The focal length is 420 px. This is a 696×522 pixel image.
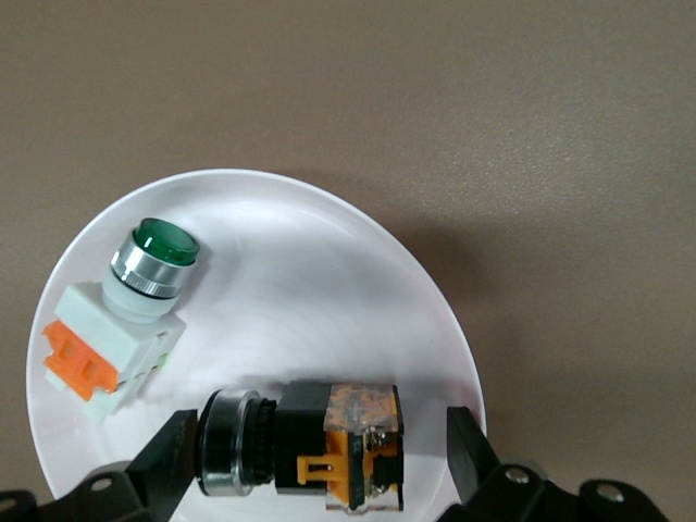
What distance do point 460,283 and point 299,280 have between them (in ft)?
0.20

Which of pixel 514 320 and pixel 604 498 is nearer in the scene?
pixel 604 498

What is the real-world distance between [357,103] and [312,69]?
0.02m

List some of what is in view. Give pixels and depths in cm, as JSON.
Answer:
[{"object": "orange switch", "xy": [294, 442], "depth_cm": 13.6}, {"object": "pale pink plate", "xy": [326, 272], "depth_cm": 16.5}]

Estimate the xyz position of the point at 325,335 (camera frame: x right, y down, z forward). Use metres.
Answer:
(-0.010, 0.029, 0.168)

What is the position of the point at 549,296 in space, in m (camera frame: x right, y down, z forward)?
(0.072, 0.012, 0.152)

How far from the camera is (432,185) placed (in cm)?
15.7

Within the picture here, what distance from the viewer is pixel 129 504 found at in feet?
0.30

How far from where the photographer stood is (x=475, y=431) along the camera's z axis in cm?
12.8

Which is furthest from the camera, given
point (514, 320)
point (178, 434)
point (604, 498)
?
point (514, 320)

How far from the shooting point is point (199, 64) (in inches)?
6.73

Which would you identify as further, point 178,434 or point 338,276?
point 338,276

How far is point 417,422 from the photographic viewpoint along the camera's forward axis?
0.534 feet

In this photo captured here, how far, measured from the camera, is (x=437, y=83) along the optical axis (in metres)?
0.15

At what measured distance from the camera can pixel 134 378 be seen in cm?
16.7

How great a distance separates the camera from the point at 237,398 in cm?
14.8

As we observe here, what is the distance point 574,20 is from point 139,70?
0.555ft

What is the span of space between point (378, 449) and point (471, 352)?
0.05 m
